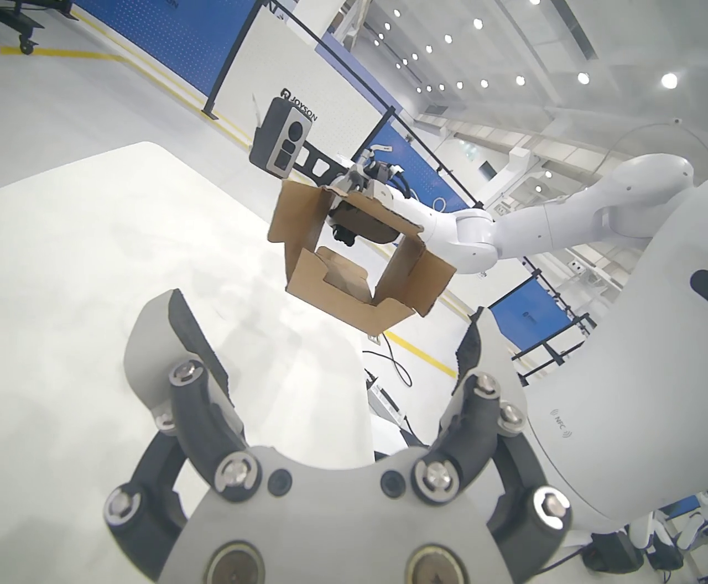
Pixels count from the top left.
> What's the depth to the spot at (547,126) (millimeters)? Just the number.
4365
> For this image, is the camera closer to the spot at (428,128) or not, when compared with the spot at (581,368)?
no
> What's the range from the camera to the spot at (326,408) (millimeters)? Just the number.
406
